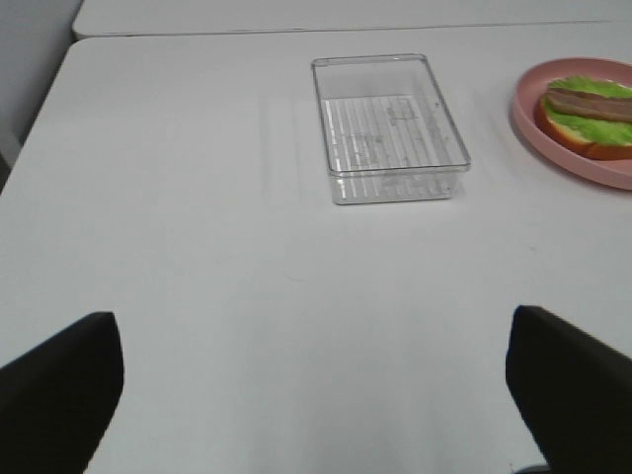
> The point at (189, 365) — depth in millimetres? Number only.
371
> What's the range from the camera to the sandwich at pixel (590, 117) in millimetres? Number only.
526
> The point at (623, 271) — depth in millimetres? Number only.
431
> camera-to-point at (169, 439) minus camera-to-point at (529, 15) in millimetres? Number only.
-393
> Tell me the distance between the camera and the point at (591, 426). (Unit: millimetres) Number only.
91
